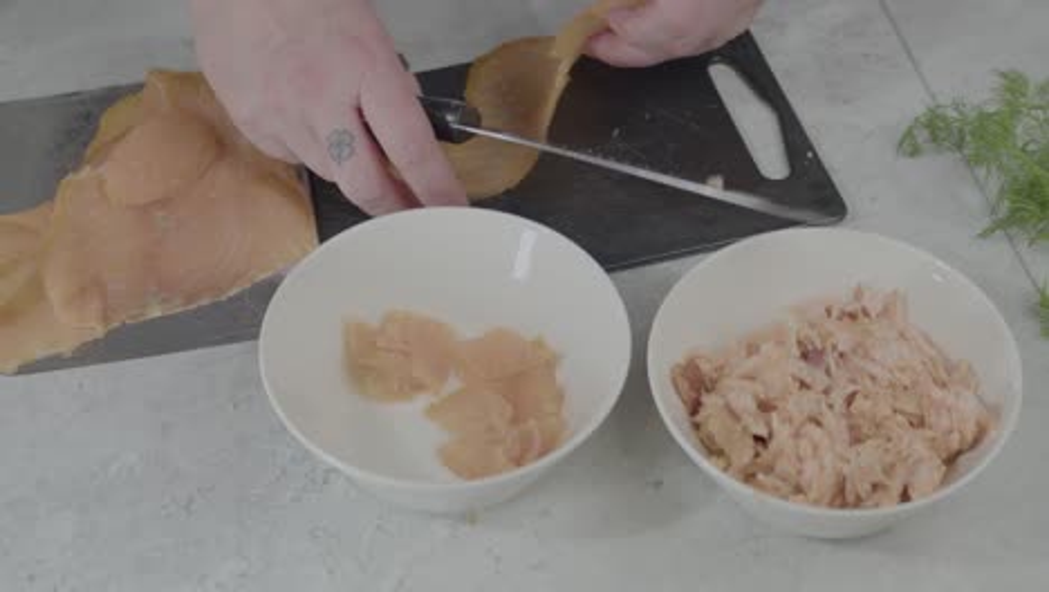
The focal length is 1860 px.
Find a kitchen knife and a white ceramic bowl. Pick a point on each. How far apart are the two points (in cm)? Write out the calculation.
Kitchen knife: pixel (469, 124), depth ≈ 86.5 cm
White ceramic bowl: pixel (810, 274), depth ≈ 82.7 cm
Gap across the image ≈ 16.8 cm
Depth gap = 86.5 − 82.7 = 3.8 cm
Straight-line distance = √(gap across the image² + depth gap²) = √(16.8² + 3.8²) = 17.2 cm
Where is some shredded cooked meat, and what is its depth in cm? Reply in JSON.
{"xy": [837, 404], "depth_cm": 76.3}
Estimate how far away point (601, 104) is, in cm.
94.5
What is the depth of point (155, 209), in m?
0.882
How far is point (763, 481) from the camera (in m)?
0.744
